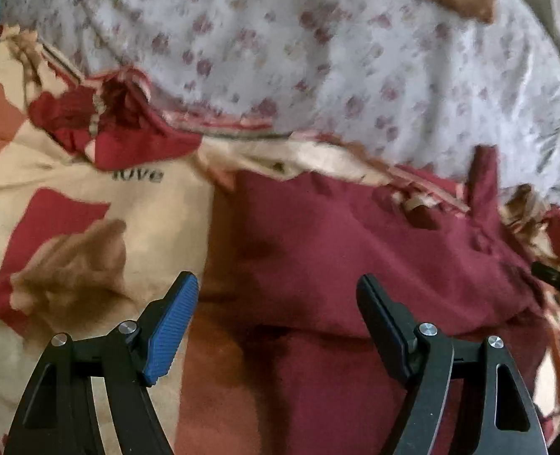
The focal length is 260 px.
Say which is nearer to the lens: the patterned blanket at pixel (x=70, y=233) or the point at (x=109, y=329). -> the point at (x=109, y=329)
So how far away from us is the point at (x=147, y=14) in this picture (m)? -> 0.211m
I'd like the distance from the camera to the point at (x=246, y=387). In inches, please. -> 4.9in
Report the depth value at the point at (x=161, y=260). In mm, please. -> 160mm
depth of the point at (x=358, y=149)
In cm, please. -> 30.3cm
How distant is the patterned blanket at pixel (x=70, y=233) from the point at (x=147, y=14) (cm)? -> 28.2cm
